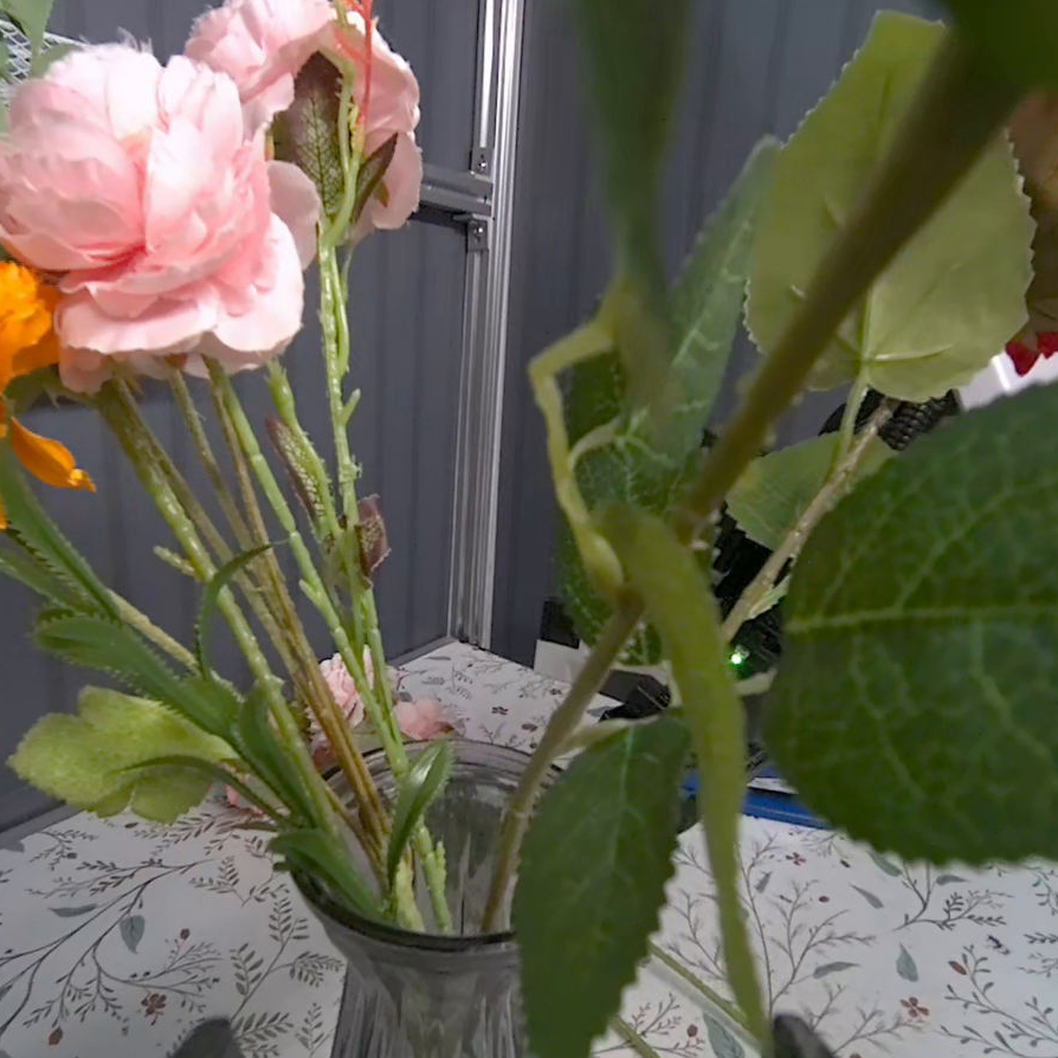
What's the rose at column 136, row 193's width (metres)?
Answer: ~0.054 metres
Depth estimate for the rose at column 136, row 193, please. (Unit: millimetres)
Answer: ~161 millimetres
